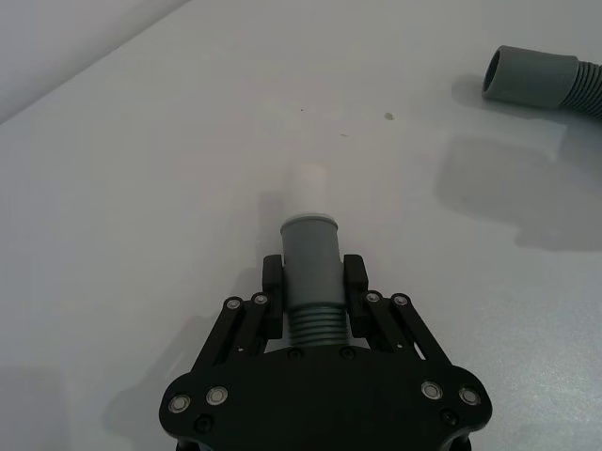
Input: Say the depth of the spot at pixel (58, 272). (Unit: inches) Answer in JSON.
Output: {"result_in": 7.4}
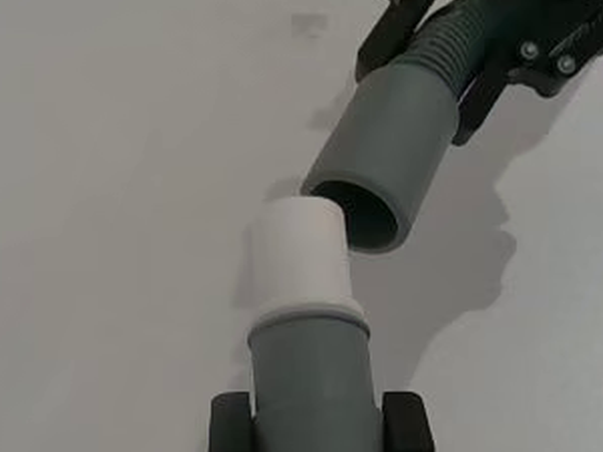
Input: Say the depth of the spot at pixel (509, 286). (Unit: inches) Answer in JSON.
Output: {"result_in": 11.8}
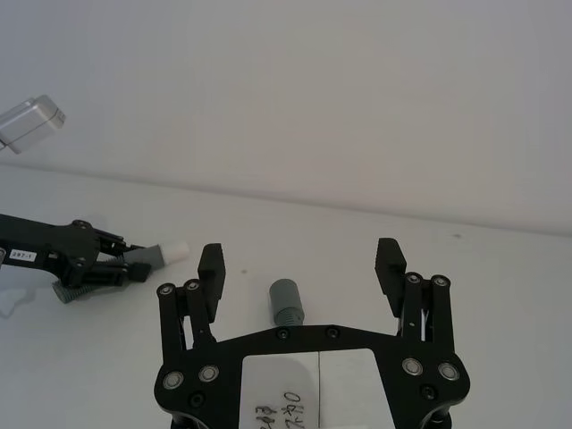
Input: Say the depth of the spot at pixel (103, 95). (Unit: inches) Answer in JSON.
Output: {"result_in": 18.8}
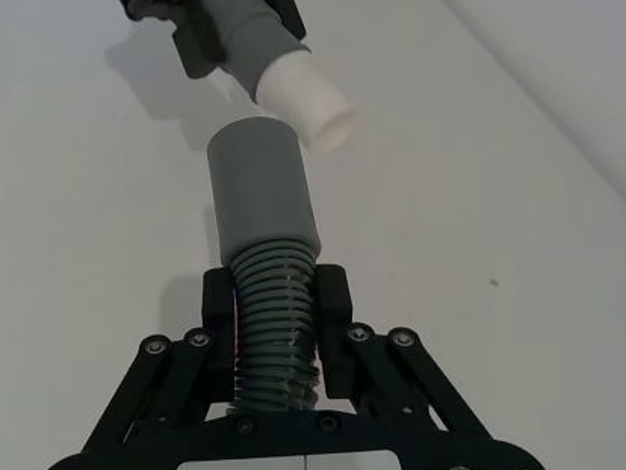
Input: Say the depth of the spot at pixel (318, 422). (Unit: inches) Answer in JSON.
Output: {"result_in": 4.6}
